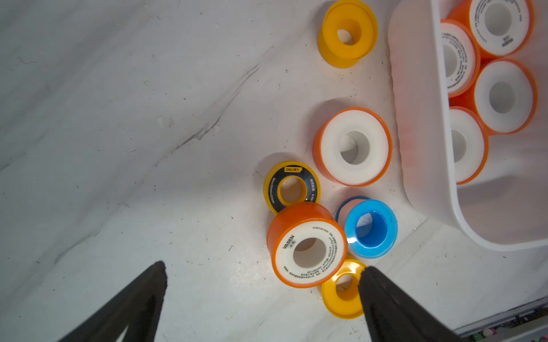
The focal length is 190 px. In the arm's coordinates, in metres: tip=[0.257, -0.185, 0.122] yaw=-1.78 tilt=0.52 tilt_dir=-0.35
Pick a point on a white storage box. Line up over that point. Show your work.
White storage box: at (495, 208)
Going straight down, the gripper lands at: (262, 224)
Error right in the image ≈ 0.262 m
Error up in the image ≈ 0.013 m
Image right, in the arm's axes = (cos(yaw), sin(yaw)) = (cos(-1.78), sin(-1.78)) = (-0.208, -0.978)
Image up, in the arm's axes = (-sin(yaw), cos(yaw)) = (0.978, -0.208)
Move = error right × image right + error up × image up = 0.262 × (-0.208, -0.978) + 0.013 × (0.978, -0.208) = (-0.042, -0.259) m
Target = tip + move = (0.257, -0.185) + (-0.042, -0.259) = (0.215, -0.444) m
Length of the move = √((-0.042)² + (-0.259)²) = 0.262 m
Lined up before moving (within 0.02 m)? 0.262 ≥ 0.02, so no
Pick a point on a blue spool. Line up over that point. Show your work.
Blue spool: at (372, 239)
Going straight down, the gripper lands at: (262, 224)
Error right in the image ≈ 0.113 m
Error up in the image ≈ -0.014 m
Image right, in the arm's axes = (cos(yaw), sin(yaw)) = (cos(-1.78), sin(-1.78)) = (-0.208, -0.978)
Image up, in the arm's axes = (-sin(yaw), cos(yaw)) = (0.978, -0.208)
Move = error right × image right + error up × image up = 0.113 × (-0.208, -0.978) + (-0.014) × (0.978, -0.208) = (-0.037, -0.108) m
Target = tip + move = (0.257, -0.185) + (-0.037, -0.108) = (0.220, -0.293) m
Length of the move = √((-0.037)² + (-0.108)²) = 0.114 m
Lined up before moving (within 0.02 m)? 0.114 ≥ 0.02, so no
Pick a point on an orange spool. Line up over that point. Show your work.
Orange spool: at (486, 18)
Going straight down, the gripper lands at: (262, 224)
Error right in the image ≈ 0.233 m
Error up in the image ≈ 0.201 m
Image right, in the arm's axes = (cos(yaw), sin(yaw)) = (cos(-1.78), sin(-1.78)) = (-0.208, -0.978)
Image up, in the arm's axes = (-sin(yaw), cos(yaw)) = (0.978, -0.208)
Move = error right × image right + error up × image up = 0.233 × (-0.208, -0.978) + 0.201 × (0.978, -0.208) = (0.148, -0.270) m
Target = tip + move = (0.257, -0.185) + (0.148, -0.270) = (0.405, -0.455) m
Length of the move = √(0.148² + (-0.270)²) = 0.308 m
Lined up before moving (within 0.02 m)? 0.308 ≥ 0.02, so no
